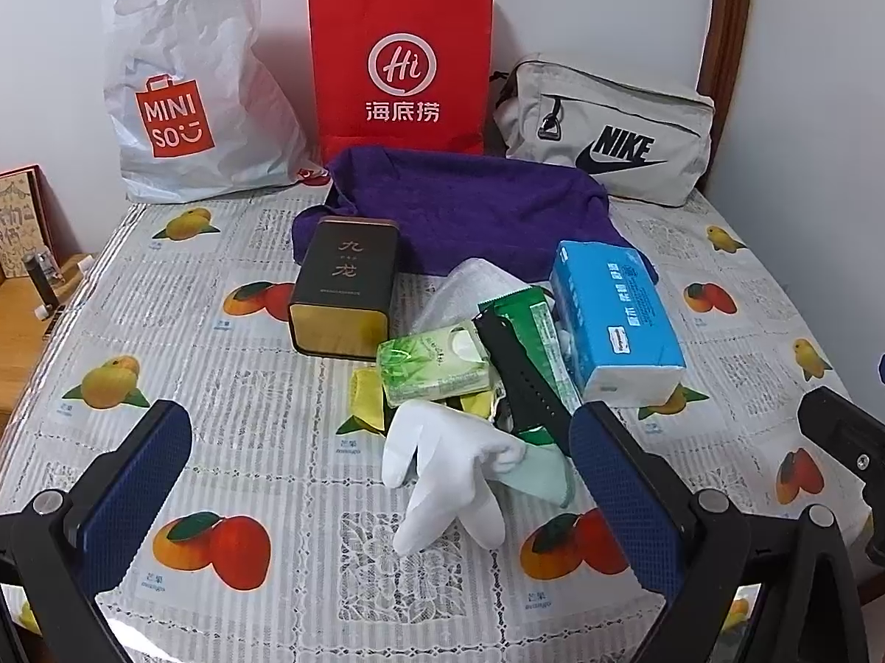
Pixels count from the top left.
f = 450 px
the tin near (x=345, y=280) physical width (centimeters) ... 8
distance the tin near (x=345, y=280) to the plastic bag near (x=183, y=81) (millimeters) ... 298
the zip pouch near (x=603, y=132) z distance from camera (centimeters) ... 55
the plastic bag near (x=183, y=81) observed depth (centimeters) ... 43
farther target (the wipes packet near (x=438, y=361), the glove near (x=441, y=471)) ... wipes packet
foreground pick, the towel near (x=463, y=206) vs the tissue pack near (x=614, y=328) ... tissue pack
